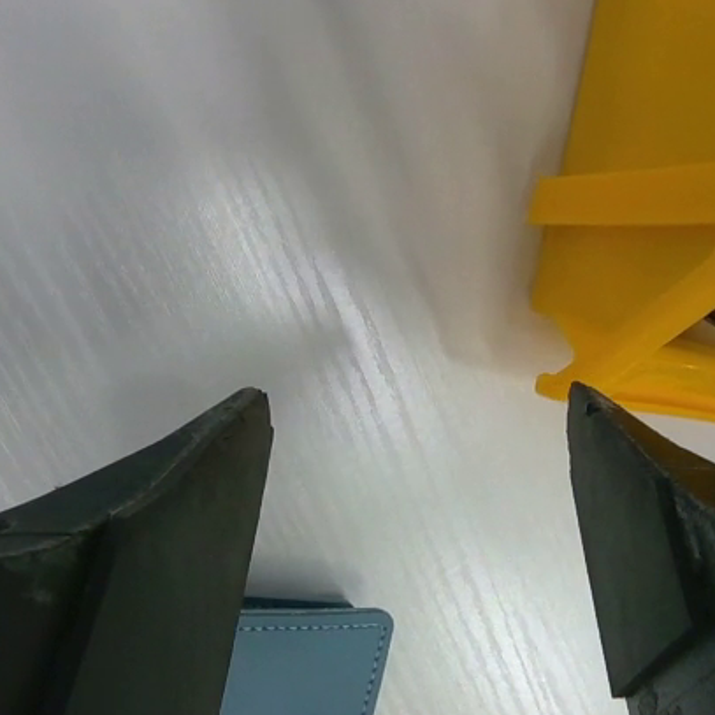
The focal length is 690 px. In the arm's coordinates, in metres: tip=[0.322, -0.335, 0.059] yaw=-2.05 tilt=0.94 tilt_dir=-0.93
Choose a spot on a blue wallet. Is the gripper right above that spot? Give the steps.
Blue wallet: at (306, 663)
Spot straight below the gripper: (340, 381)
Error right in the image ≈ -0.015 m
Error up in the image ≈ -0.068 m
Image right, in the arm's axes = (cos(yaw), sin(yaw)) = (cos(-2.05), sin(-2.05)) = (-0.461, -0.887)
Image up, in the arm's axes = (-sin(yaw), cos(yaw)) = (0.887, -0.461)
Move = error right * image right + error up * image up = -0.015 * (-0.461, -0.887) + (-0.068) * (0.887, -0.461) = (-0.053, 0.045) m
New position = tip + move = (0.322, -0.335) + (-0.053, 0.045) = (0.269, -0.290) m
Distance to move = sqrt((-0.053)^2 + 0.045^2) = 0.070 m
Lined up (within 0.02 m)? 0.070 >= 0.02, so no
